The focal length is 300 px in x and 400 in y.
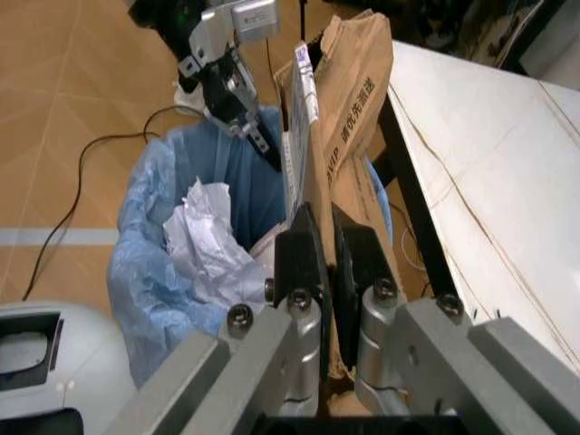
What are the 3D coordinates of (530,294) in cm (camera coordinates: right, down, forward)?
(28.1, 6.5, 33.6)

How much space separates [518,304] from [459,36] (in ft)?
7.28

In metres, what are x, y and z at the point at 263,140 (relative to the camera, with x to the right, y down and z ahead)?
(-0.027, -0.065, 0.321)

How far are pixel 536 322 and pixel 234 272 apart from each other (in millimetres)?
334

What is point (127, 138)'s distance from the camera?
109.7cm

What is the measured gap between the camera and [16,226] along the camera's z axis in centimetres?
86.2

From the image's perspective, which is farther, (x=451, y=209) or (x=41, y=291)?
(x=41, y=291)

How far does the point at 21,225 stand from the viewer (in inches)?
34.12

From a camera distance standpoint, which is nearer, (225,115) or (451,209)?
(225,115)

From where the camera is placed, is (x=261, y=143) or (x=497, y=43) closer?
(x=261, y=143)

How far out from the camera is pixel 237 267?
29.4 cm

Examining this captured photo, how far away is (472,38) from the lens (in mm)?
2106

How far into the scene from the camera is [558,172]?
470mm

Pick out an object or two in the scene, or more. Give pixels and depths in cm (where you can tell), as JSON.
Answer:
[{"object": "cardboard", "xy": [353, 100]}, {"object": "bin", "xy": [154, 263], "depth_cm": 21.1}]

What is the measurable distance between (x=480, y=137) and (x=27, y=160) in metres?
1.26

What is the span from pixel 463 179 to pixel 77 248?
1015 mm

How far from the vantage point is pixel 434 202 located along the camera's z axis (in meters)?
0.36

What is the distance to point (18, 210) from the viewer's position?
0.88 meters
